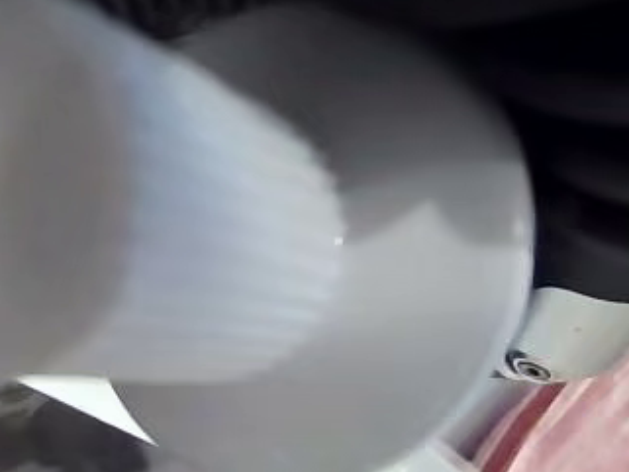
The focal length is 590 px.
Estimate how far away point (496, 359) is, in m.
0.072
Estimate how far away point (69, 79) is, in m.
0.058
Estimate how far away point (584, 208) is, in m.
0.074
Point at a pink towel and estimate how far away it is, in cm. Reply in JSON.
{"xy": [579, 449], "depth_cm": 73.4}
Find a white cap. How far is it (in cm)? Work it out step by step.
Pixel: (100, 214)
Opposite edges: (105, 374), (116, 24)
Apparent span = √((116 − 105)² + (374 − 24)²) = 350 px
Physical span ≈ 3.8 cm
Depth = focal length × physical span / apparent span = 590 × 3.8 / 350 = 6.4 cm
